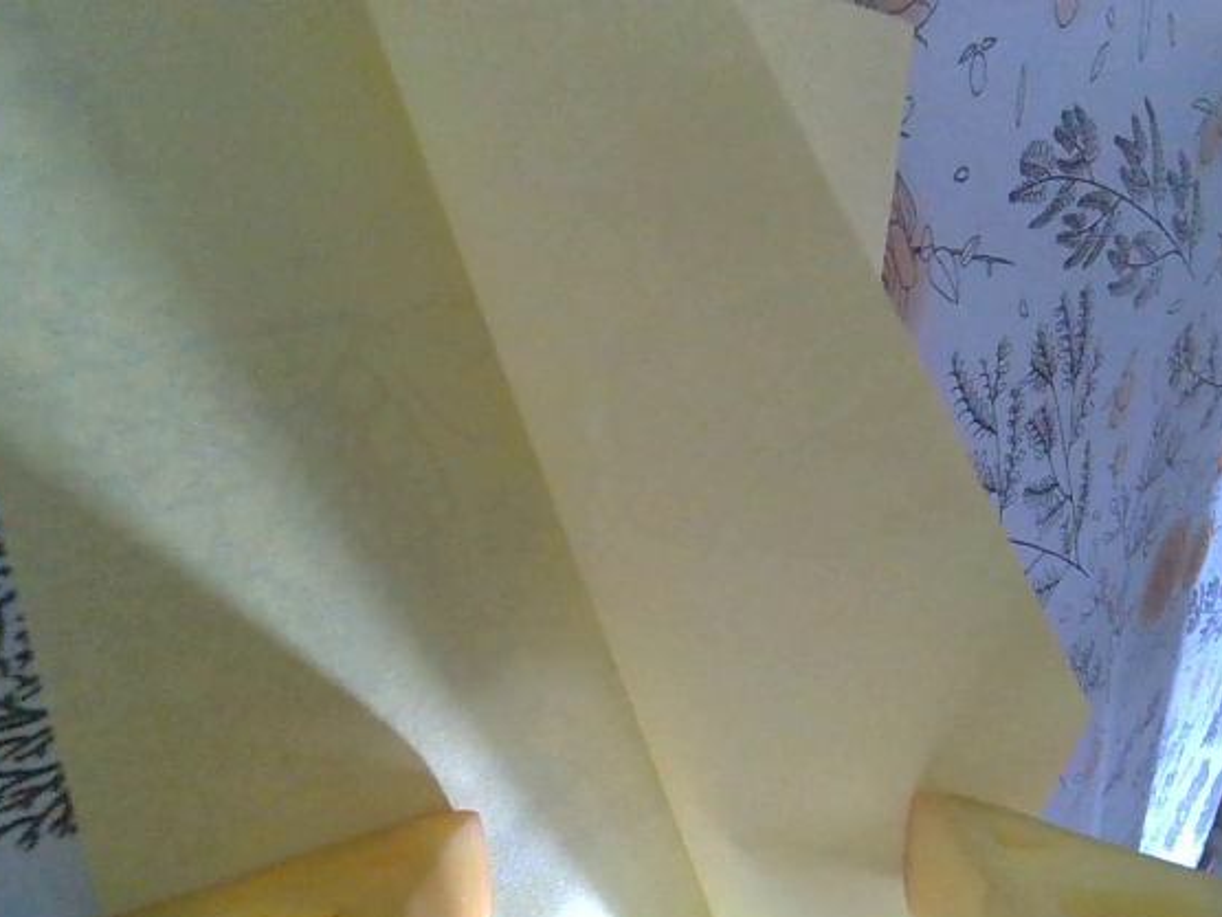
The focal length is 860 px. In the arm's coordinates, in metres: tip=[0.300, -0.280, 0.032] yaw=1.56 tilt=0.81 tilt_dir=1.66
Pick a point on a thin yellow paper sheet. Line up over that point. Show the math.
Thin yellow paper sheet: at (827, 627)
Going straight down, the gripper lands at: (590, 773)
Error right in the picture ~ 0.020 m
Error up in the picture ~ 0.019 m
Picture right, in the arm's axes = (cos(yaw), sin(yaw)) = (cos(1.56), sin(1.56)) = (0.011, 1.000)
Picture up, in the arm's axes = (-sin(yaw), cos(yaw)) = (-1.000, 0.011)
Move = error right * picture right + error up * picture up = 0.020 * (0.011, 1.000) + 0.019 * (-1.000, 0.011) = (-0.019, 0.020) m
New position = tip + move = (0.300, -0.280) + (-0.019, 0.020) = (0.281, -0.260) m
Length of the move = sqrt((-0.019)**2 + 0.020**2) = 0.028 m
Lined up already (within 0.02 m)? 0.028 >= 0.02, so no
